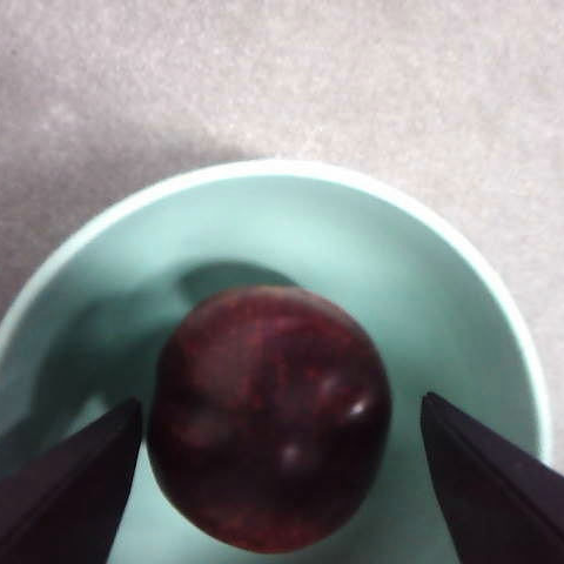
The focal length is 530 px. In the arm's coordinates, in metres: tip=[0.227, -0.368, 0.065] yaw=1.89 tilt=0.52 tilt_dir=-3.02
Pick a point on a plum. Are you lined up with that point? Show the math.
Plum: pixel (269, 436)
Going straight down, the gripper lands at: (288, 411)
Gap right in the image: about -0.006 m
Gap up in the image: about -0.003 m
Image right, in the arm's axes = (cos(yaw), sin(yaw)) = (cos(1.89), sin(1.89)) = (-0.314, 0.949)
Image up, in the arm's axes = (-sin(yaw), cos(yaw)) = (-0.949, -0.314)
Move = gap right * image right + gap up * image up = -0.006 * (-0.314, 0.949) + (-0.003) * (-0.949, -0.314) = (0.005, -0.005) m
Target = tip + move = (0.227, -0.368) + (0.005, -0.005) = (0.232, -0.373) m
Length of the move = sqrt(0.005^2 + (-0.005)^2) = 0.007 m
Lined up (within 0.02 m)? 0.007 < 0.02, so yes
